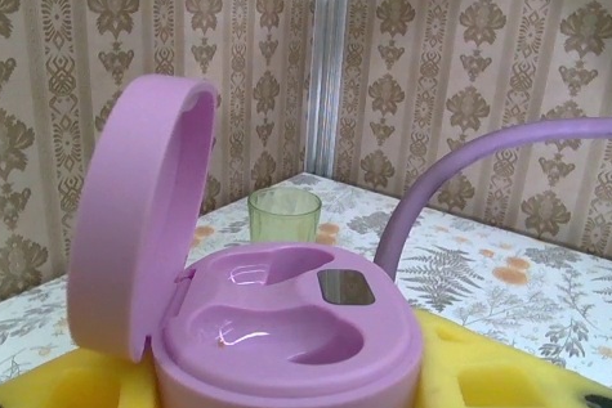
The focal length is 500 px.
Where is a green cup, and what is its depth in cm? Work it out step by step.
Location: (275, 216)
Endpoints: (249, 214), (320, 214)
Span in pixels = 320 - 249 = 71 px
Physical span: about 7.7 cm
Distance = focal length * physical span / span in pixels = 500 * 7.7 / 71 = 54.2 cm
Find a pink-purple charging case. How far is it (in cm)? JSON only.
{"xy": [286, 345], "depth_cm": 7.5}
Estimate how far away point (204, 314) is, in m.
0.076
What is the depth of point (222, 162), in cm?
77.1
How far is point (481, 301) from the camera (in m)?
0.558
